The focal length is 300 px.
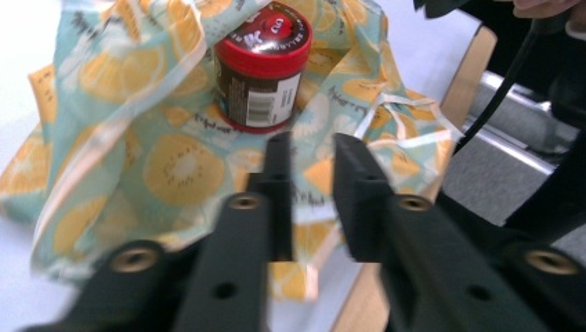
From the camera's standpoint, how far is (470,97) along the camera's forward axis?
0.32 m

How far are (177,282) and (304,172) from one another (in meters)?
0.13

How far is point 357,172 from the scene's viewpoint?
0.284 feet

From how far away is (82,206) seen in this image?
13.7cm

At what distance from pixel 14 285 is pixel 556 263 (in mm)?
224

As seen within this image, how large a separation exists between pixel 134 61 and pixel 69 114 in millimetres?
38

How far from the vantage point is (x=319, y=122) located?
0.710 feet

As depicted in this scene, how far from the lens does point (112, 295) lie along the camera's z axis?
0.05m

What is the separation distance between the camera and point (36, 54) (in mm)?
244

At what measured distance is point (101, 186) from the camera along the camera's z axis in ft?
0.46

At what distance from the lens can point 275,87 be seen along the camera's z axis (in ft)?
0.65

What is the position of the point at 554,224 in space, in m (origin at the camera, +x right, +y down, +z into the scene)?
(0.347, 0.078, 0.394)

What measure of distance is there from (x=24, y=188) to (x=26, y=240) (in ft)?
0.10

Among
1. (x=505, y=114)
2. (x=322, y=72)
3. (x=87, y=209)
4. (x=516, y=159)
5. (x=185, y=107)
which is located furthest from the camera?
(x=505, y=114)

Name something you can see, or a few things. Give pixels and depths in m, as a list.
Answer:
- jar (260, 68): 0.182 m
- cloth (173, 166): 0.183 m

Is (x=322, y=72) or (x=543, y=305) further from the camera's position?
(x=322, y=72)

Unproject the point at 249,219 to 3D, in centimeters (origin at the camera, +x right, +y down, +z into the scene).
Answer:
(-1.0, 1.2, 6.9)
